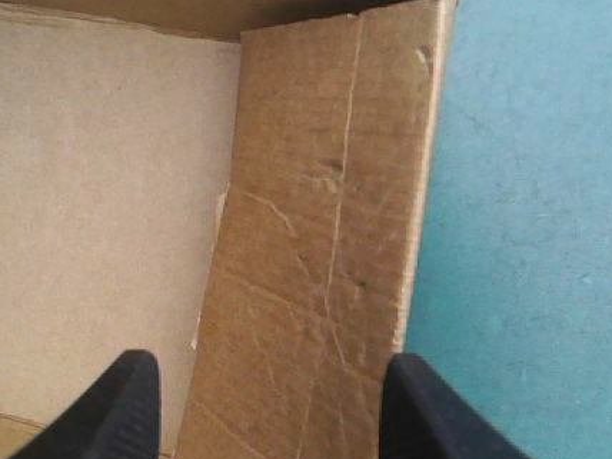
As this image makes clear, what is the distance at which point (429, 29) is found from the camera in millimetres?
170

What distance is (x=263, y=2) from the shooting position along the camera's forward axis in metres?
0.227

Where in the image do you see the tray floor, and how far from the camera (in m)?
(49,193), 0.295 m

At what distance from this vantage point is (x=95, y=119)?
29.2 cm

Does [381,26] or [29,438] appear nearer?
[381,26]

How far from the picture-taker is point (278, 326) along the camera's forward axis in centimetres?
21.1

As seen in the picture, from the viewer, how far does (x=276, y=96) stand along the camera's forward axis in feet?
0.747

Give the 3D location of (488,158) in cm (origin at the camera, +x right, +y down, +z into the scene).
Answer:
(7.0, -2.8, 27.8)

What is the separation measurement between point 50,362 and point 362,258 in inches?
6.88

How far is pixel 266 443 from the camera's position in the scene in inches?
8.09

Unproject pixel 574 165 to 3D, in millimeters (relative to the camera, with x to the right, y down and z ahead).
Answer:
(101, -24, 275)

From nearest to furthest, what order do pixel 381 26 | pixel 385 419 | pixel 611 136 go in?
pixel 385 419, pixel 381 26, pixel 611 136

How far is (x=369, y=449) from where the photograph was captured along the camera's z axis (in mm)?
169

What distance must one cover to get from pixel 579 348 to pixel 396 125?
0.474 ft

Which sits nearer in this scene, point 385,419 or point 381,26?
point 385,419

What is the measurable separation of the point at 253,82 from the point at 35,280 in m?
0.133

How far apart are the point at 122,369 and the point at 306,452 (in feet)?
0.313

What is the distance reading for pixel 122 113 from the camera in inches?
11.43
